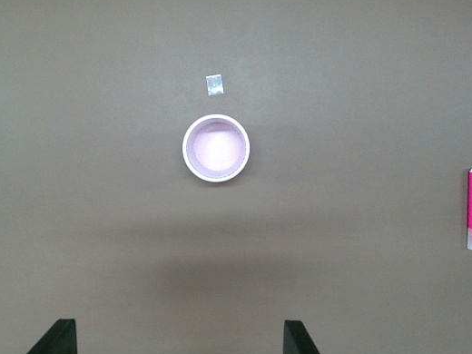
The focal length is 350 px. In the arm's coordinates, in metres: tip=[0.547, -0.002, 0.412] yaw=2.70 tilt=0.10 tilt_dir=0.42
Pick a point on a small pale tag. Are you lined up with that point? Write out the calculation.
Small pale tag: pixel (216, 84)
Spot straight below the gripper: (214, 191)
Offset right in the picture ≈ 0.005 m
Offset up in the picture ≈ 0.166 m
Picture right, in the arm's axes = (cos(yaw), sin(yaw)) = (cos(2.70), sin(2.70)) = (-0.904, 0.427)
Picture up, in the arm's axes = (-sin(yaw), cos(yaw)) = (-0.427, -0.904)
Move = offset right × picture right + offset up × picture up = 0.005 × (-0.904, 0.427) + 0.166 × (-0.427, -0.904) = (-0.075, -0.148) m
New position = tip + move = (0.547, -0.002) + (-0.075, -0.148) = (0.472, -0.150) m
Distance to move = √((-0.075)² + (-0.148)²) = 0.166 m
Lined up (within 0.02 m)? 0.166 ≥ 0.02, so no
